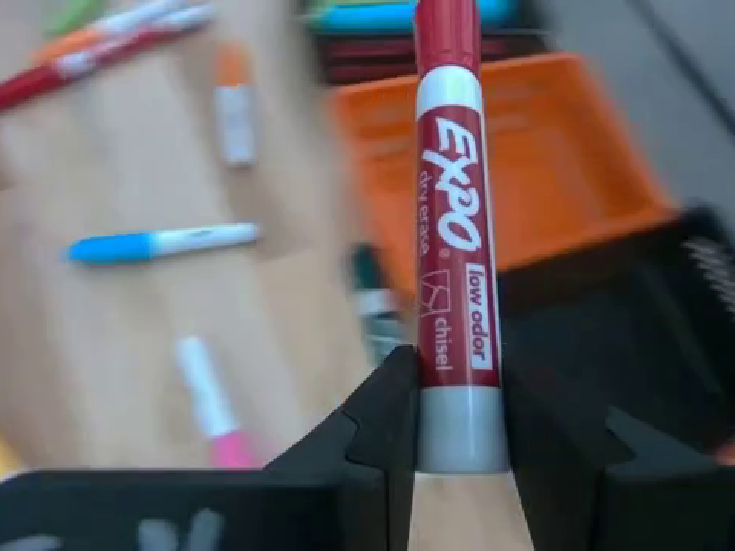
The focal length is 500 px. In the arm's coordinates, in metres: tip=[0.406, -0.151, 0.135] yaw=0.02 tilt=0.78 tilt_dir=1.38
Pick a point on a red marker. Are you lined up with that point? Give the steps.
Red marker: pixel (455, 230)
Spot straight below the gripper: (458, 361)
Gap right in the picture: about -0.005 m
Gap up in the picture: about 0.024 m
Picture right, in the arm's axes = (cos(yaw), sin(yaw)) = (cos(0.02), sin(0.02)) = (1.000, 0.020)
Picture up, in the arm's axes = (-sin(yaw), cos(yaw)) = (-0.020, 1.000)
Move = gap right * picture right + gap up * picture up = -0.005 * (1.000, 0.020) + 0.024 * (-0.020, 1.000) = (-0.005, 0.024) m
Goal = tip + move = (0.406, -0.151) + (-0.005, 0.024) = (0.401, -0.127) m
Length of the move = sqrt((-0.005)^2 + 0.024^2) = 0.025 m
Lined up (within 0.02 m)? 0.025 >= 0.02, so no
